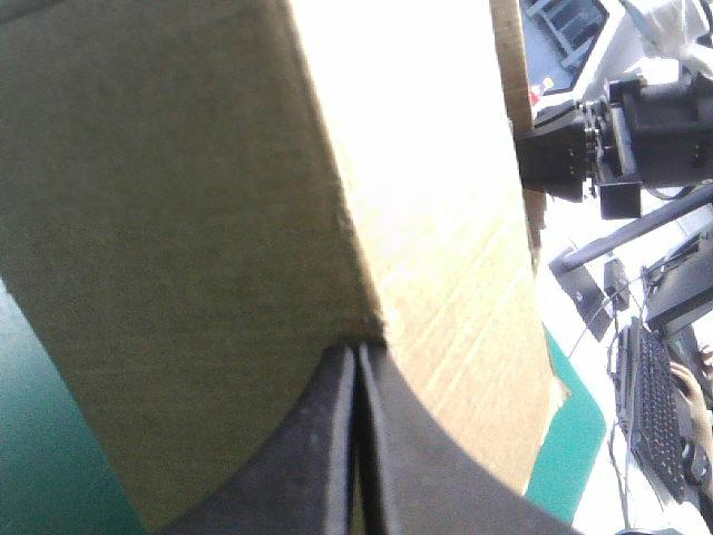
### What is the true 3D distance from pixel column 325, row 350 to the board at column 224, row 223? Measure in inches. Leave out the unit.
1.3

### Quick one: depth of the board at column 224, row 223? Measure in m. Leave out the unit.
0.116

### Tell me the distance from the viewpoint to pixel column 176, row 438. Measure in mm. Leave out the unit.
150

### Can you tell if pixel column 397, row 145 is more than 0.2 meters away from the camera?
No

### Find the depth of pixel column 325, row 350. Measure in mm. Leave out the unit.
114

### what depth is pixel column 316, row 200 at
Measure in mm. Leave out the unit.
107

